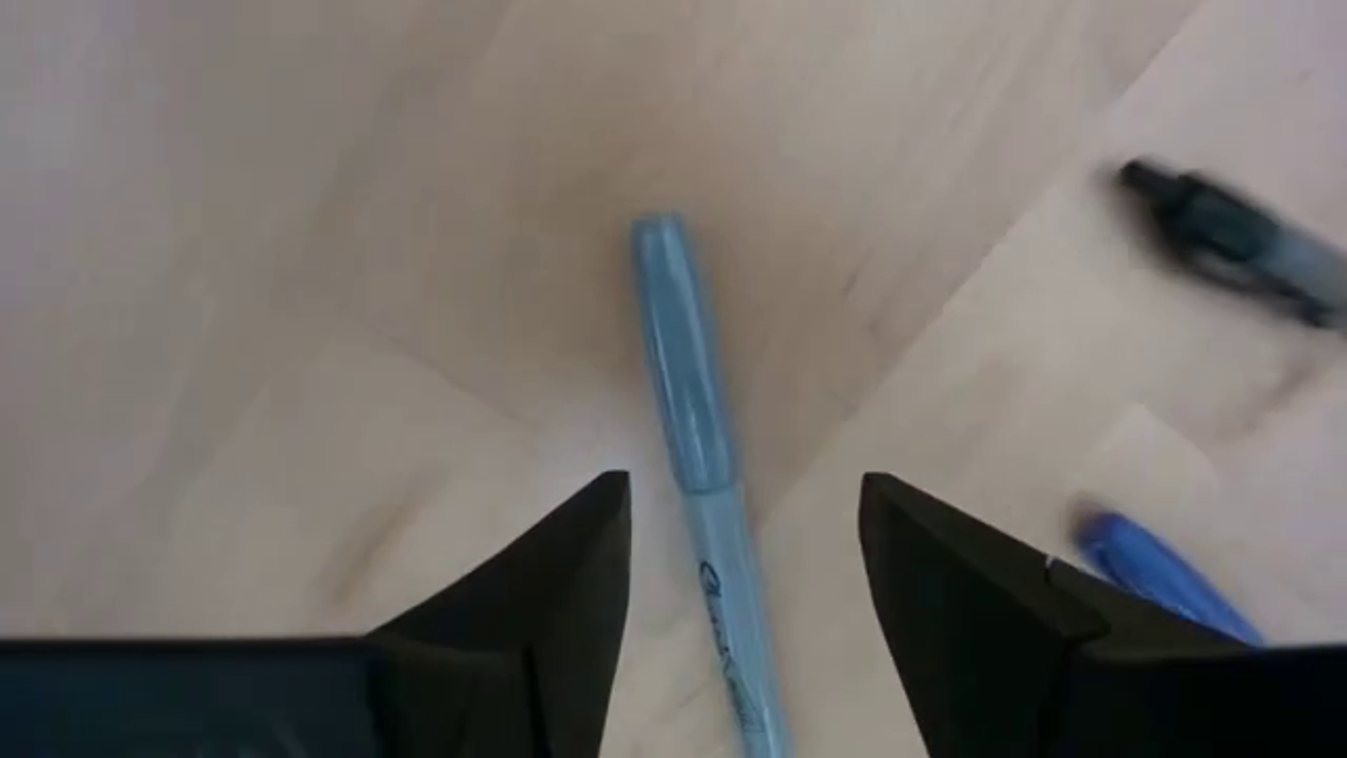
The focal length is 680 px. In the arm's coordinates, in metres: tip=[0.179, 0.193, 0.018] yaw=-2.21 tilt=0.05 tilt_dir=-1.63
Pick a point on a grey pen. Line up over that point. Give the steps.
Grey pen: pixel (695, 455)
Going straight down, the gripper lands at: (723, 428)
Error right in the image ≈ -0.005 m
Error up in the image ≈ -0.005 m
Image right, in the arm's axes = (cos(yaw), sin(yaw)) = (cos(-2.21), sin(-2.21)) = (-0.597, -0.803)
Image up, in the arm's axes = (-sin(yaw), cos(yaw)) = (0.803, -0.597)
Move = error right × image right + error up × image up = -0.005 × (-0.597, -0.803) + (-0.005) × (0.803, -0.597) = (-0.001, 0.007) m
New position = tip + move = (0.179, 0.193) + (-0.001, 0.007) = (0.178, 0.200) m
Length of the move = √((-0.001)² + 0.007²) = 0.007 m
Lined up already (within 0.02 m)? 0.007 < 0.02, so yes
